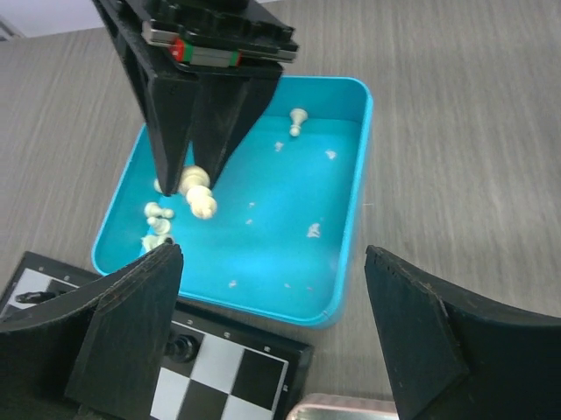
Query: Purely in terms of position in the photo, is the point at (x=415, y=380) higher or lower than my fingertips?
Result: lower
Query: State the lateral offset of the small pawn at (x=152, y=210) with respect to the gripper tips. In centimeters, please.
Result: left 11.0 centimeters
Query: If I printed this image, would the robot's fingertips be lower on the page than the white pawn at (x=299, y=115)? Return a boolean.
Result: true
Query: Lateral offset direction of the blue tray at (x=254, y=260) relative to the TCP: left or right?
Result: left
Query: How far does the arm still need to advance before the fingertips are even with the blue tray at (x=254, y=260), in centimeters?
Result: 6.9 centimeters
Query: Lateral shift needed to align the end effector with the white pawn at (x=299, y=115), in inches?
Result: right 0.8 inches
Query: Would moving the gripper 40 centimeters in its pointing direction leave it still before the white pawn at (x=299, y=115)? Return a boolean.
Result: false
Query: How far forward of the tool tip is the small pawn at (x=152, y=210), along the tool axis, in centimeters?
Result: 11.6 centimeters
